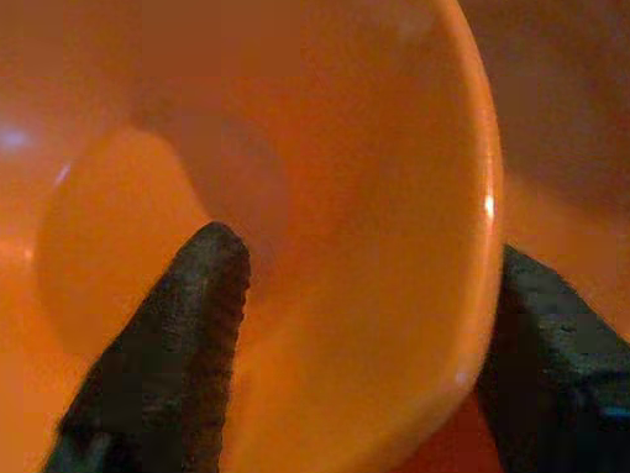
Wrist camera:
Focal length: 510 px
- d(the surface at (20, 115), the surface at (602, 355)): 17.6 cm
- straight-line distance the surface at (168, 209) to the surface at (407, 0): 10.2 cm
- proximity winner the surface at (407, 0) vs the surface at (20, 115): The surface at (407, 0)
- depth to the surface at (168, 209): 15.8 cm
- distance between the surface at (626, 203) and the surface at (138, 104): 14.4 cm
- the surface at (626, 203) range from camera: 11.2 cm
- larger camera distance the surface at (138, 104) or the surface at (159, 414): The surface at (138, 104)
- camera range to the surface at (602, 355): 6.5 cm
